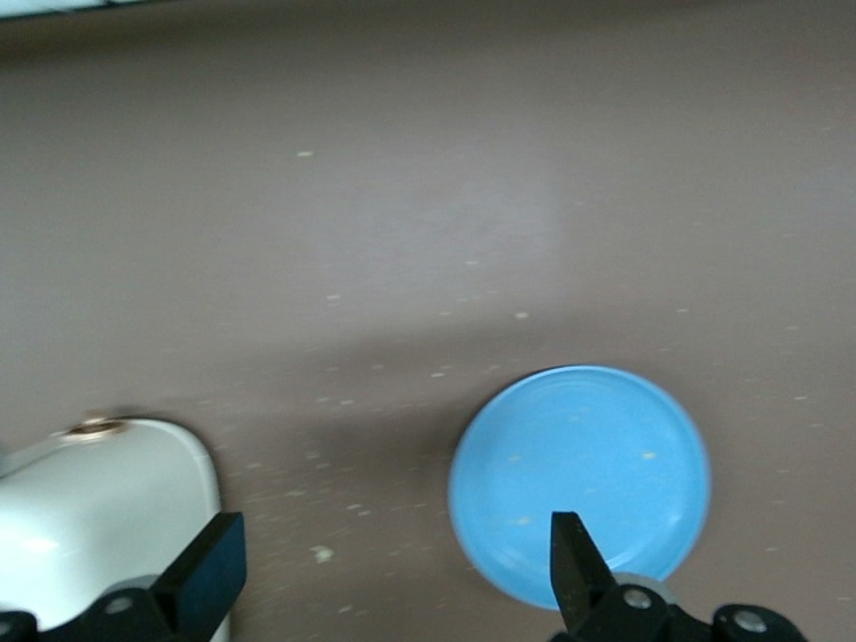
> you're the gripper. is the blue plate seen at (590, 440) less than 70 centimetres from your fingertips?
Yes
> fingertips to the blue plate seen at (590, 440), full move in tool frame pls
Right: 13.6 centimetres; down: 5.1 centimetres; forward: 24.7 centimetres
